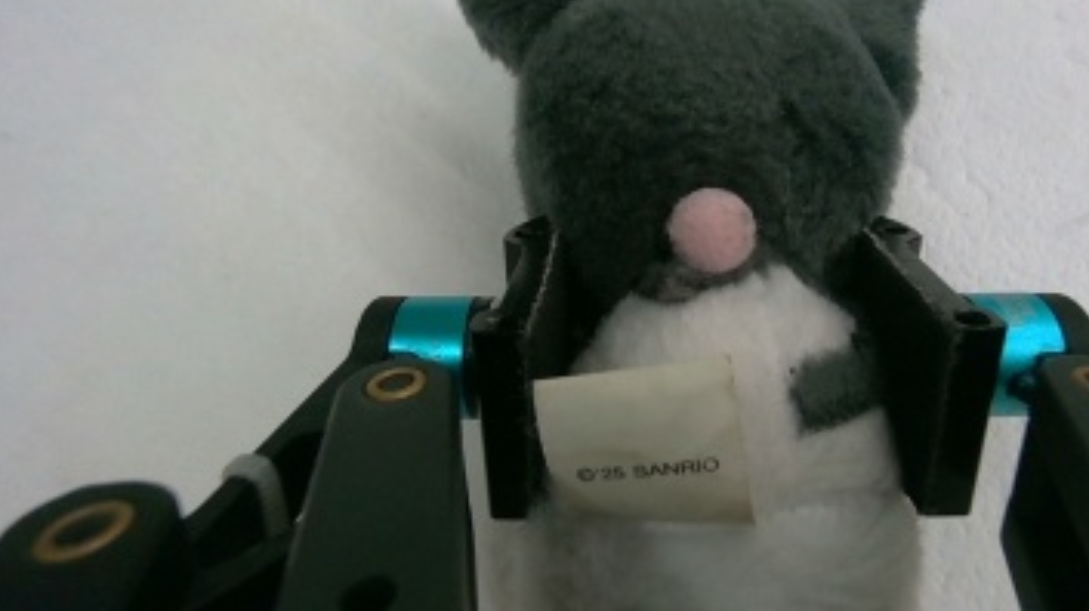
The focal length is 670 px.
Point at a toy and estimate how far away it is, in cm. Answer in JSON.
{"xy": [720, 78], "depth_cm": 7.8}
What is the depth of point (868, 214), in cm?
8.9
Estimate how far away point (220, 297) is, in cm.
12.7
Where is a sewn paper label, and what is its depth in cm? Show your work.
Position in the image: (643, 439)
Edges: (548, 460), (741, 438)
Size in pixels = √((741 − 548)² + (460 − 438)²) = 194 px
Real size ≈ 2.0 cm
Depth = focal length × real size / size in pixels = 670 × 2.0 / 194 = 6.9 cm
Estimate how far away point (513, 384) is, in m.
0.074
